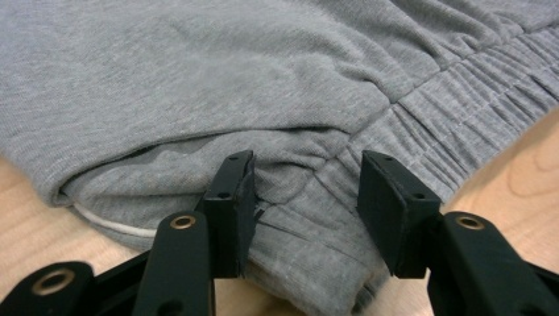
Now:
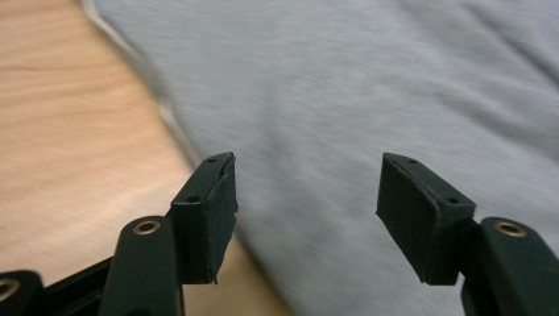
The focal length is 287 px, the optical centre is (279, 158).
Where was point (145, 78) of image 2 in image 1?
out of view
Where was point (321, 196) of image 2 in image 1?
[144, 182]
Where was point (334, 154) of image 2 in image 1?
[168, 130]
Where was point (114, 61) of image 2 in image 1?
out of view
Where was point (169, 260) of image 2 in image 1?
on the gripper
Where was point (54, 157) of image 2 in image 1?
out of view
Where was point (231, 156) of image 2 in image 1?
on the gripper
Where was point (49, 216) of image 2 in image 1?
out of view
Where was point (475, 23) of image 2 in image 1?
out of view
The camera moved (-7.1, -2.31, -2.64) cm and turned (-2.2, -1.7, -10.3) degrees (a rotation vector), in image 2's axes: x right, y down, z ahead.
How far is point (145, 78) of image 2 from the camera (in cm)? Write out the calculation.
Match in image 1: out of view, so can't triangulate
Depth by eye ≈ 16.1 cm
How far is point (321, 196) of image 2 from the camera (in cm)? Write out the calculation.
Match in image 1: (144, 182)
Lens distortion: small
Without the rotation = (144, 182) rotated by (2.2, 1.7, 10.3) degrees = (153, 147)
Parallax in x = 153 - 321 = -168 px
Pixels from centre = 153 - 279 = -126 px
Depth = (focal length × move right - pixels from centre × move ahead) / parallax = (287 × (-7.1) - (-126) × (-2.64)) / (-168) = (-2037.7 - 332.64) / (-168) = -2370.34 / (-168) = 14.1 cm
